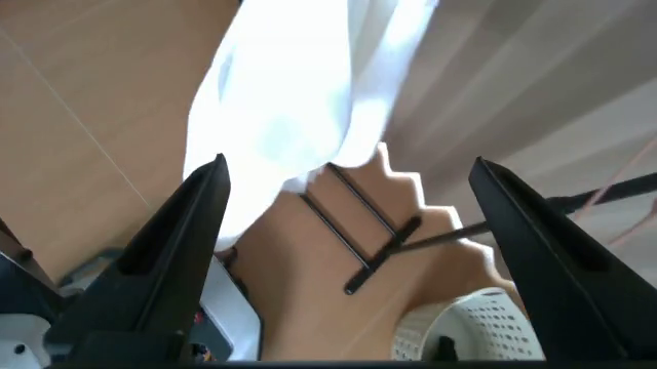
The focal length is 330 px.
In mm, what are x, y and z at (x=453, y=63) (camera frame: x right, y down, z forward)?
(307, -299, 804)

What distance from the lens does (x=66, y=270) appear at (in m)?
1.085

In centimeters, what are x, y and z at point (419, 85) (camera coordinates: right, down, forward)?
(27.0, -29.2, 96.8)

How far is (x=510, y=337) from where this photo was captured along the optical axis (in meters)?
1.042

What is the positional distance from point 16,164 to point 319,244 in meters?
1.093

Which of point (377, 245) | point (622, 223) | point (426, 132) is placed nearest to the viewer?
point (622, 223)

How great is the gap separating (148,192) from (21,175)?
0.418m

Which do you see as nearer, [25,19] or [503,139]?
[503,139]

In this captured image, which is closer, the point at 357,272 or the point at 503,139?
the point at 503,139

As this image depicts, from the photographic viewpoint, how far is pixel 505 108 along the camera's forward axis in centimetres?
79.2

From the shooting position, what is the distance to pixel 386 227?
4.309ft

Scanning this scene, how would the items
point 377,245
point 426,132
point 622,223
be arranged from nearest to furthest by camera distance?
1. point 622,223
2. point 426,132
3. point 377,245

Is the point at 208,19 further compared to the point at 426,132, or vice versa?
the point at 208,19

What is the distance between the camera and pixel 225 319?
90.7 centimetres

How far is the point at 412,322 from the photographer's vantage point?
3.649 feet

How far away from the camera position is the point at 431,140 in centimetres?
105.5

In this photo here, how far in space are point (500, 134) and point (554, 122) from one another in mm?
163

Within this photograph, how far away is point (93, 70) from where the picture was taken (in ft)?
4.239

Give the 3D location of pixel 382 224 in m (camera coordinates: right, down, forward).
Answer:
(0.220, 0.153, 1.316)

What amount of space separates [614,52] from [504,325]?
2.732 ft

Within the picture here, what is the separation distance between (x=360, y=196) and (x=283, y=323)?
0.547 metres

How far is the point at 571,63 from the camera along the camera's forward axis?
2.004 feet

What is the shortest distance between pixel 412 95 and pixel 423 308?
72.1 centimetres
